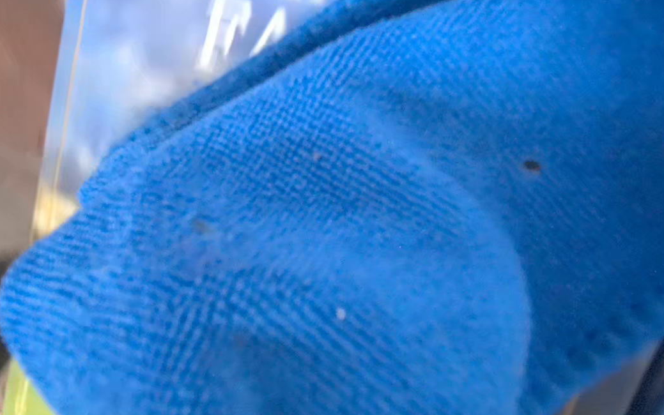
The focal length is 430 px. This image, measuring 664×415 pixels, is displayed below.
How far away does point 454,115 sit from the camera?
7.9 cm

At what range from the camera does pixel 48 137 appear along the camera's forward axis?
11.5 centimetres

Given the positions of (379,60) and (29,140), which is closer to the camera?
(379,60)

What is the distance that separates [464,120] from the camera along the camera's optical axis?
7.9cm

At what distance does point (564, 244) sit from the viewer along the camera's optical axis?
81mm

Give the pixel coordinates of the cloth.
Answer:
(345, 230)

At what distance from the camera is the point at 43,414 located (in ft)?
0.427

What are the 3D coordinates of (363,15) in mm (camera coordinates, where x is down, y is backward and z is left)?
(-35, -82, -6)

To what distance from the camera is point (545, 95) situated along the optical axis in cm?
7.7

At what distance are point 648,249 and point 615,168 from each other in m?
0.014

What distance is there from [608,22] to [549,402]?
0.062 metres

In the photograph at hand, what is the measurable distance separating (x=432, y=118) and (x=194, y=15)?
0.060 metres

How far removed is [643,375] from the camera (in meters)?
0.086

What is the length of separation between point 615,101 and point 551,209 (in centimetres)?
1.9

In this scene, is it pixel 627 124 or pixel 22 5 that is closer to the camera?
pixel 627 124

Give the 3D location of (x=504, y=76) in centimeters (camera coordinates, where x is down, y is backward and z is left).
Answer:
(-2.1, -7.7, -2.9)

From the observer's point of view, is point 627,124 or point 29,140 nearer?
point 627,124

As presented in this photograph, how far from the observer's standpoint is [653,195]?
0.260 feet
